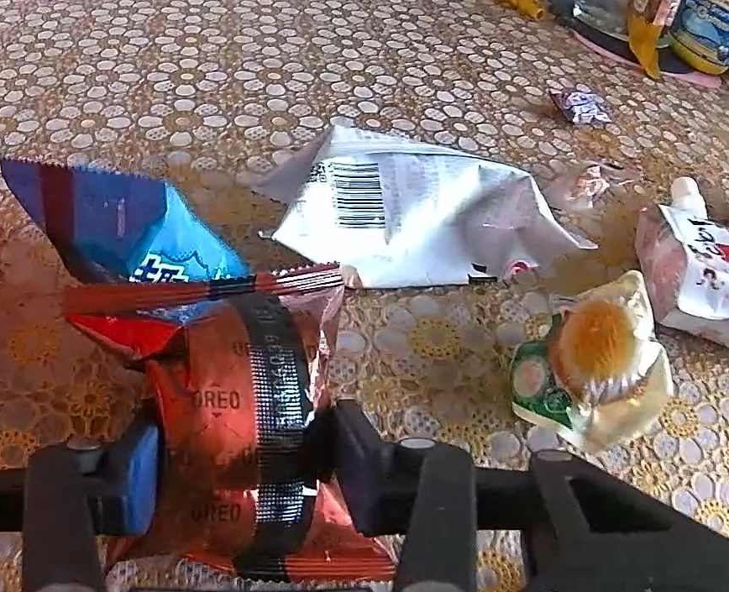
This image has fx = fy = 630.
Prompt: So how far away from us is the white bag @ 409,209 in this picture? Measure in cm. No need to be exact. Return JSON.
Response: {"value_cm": 23}

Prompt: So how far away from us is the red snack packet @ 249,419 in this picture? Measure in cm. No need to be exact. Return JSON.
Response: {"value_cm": 13}

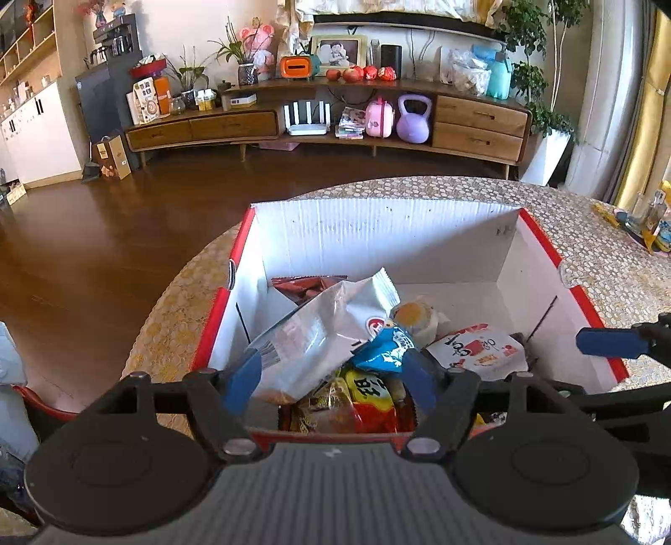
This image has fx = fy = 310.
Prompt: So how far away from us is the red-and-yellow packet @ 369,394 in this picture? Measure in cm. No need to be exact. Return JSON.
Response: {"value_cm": 21}

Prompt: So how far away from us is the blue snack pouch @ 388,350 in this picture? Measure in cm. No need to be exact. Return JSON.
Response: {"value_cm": 21}

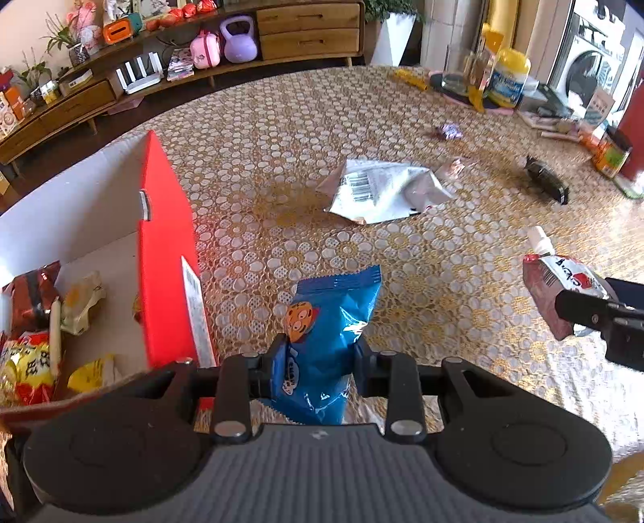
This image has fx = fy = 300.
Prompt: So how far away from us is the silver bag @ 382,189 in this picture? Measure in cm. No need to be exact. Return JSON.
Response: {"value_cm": 26}

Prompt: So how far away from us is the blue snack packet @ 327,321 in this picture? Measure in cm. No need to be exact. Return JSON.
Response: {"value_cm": 14}

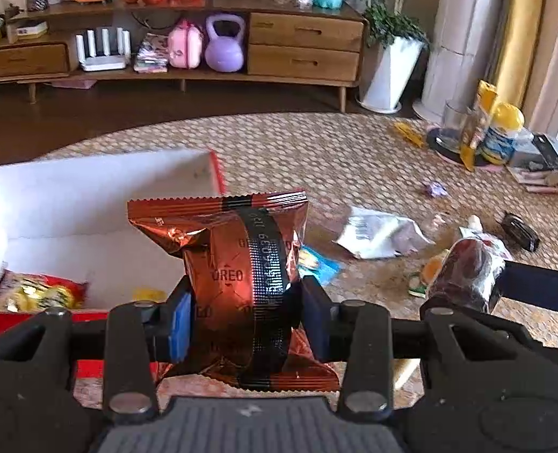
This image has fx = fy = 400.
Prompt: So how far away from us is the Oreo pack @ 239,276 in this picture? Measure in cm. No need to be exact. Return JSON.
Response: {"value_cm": 14}

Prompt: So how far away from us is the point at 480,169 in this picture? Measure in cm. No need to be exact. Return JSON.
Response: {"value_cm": 67}

